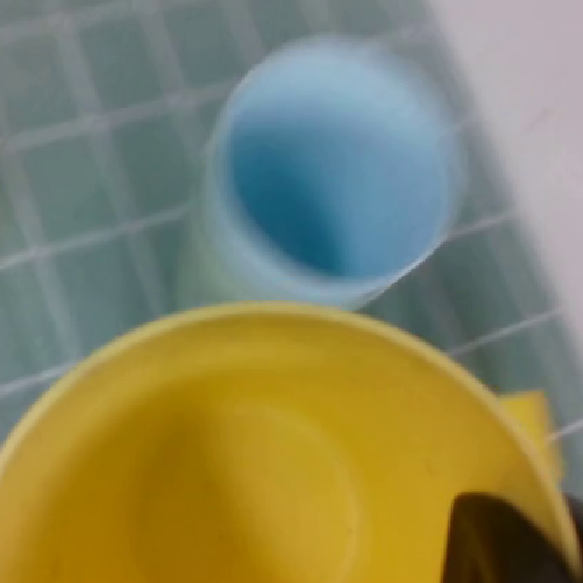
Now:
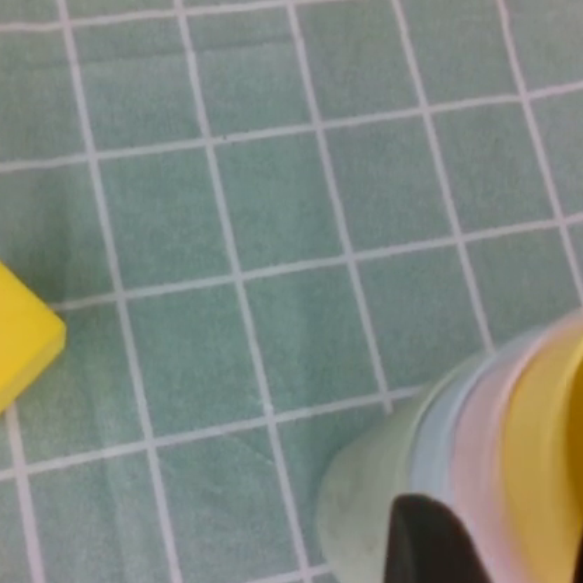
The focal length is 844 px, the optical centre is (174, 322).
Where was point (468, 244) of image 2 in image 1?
hidden
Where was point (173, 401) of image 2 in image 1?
[51, 222]
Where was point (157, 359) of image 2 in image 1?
[34, 193]
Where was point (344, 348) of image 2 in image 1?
[180, 172]
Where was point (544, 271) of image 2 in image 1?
hidden
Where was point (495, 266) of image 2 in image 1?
hidden
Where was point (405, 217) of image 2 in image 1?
[215, 74]
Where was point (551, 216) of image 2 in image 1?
hidden
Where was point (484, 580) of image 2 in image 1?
on the gripper
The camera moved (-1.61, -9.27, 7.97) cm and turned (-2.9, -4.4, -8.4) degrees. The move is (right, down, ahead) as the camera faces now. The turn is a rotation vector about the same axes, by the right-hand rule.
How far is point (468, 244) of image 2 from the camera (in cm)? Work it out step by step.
Same point in image 1: hidden, so can't triangulate
Depth by eye ≈ 31.3 cm
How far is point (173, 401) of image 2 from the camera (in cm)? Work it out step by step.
Same point in image 1: (51, 222)
Lens distortion: small
Without the rotation = (51, 222) rotated by (2.9, 4.4, 8.4) degrees = (135, 167)
Parallax in y = 167 − 401 = -234 px
Pixels from centre = 167 − 322 = -155 px
Depth = (focal length × move down − pixels from centre × move ahead) ÷ parallax = (844 × (-9.27) − (-155) × 7.97) ÷ (-234) = (-7823.88 − (-1235.35)) ÷ (-234) = -6588.53 ÷ (-234) = 28.2 cm
